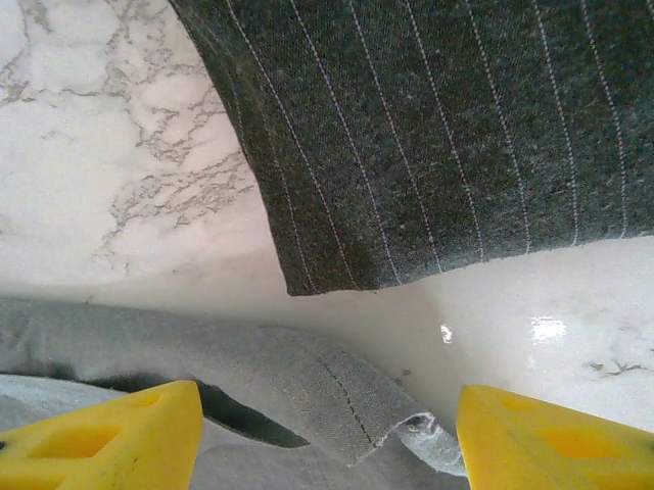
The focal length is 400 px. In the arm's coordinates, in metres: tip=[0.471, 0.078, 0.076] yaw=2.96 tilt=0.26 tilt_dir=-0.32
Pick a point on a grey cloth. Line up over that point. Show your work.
Grey cloth: at (423, 138)
Spot straight below the gripper: (372, 283)
Error right in the picture ≈ 0.015 m
Error up in the picture ≈ 0.057 m
Picture right, in the arm's axes = (cos(yaw), sin(yaw)) = (cos(2.96), sin(2.96)) = (-0.984, 0.181)
Picture up, in the arm's axes = (-sin(yaw), cos(yaw)) = (-0.181, -0.984)
Move = error right × picture right + error up × picture up = 0.015 × (-0.984, 0.181) + 0.057 × (-0.181, -0.984) = (-0.025, -0.053) m
Goal = tip + move = (0.471, 0.078) + (-0.025, -0.053) = (0.446, 0.025) m
Distance to move = √((-0.025)² + (-0.053)²) = 0.059 m
Already lined up (within 0.02 m)? 0.059 ≥ 0.02, so no
